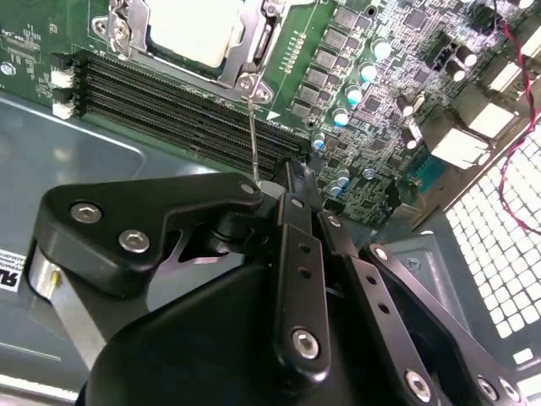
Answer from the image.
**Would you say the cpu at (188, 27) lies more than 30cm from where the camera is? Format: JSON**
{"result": false}

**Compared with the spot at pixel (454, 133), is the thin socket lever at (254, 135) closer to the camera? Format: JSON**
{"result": false}

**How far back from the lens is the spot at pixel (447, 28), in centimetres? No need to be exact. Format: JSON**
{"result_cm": 16}

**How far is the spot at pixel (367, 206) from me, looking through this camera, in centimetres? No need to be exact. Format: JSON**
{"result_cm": 24}

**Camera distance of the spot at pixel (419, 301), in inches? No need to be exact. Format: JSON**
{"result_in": 4}

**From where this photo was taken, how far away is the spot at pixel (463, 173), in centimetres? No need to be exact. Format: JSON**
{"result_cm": 18}

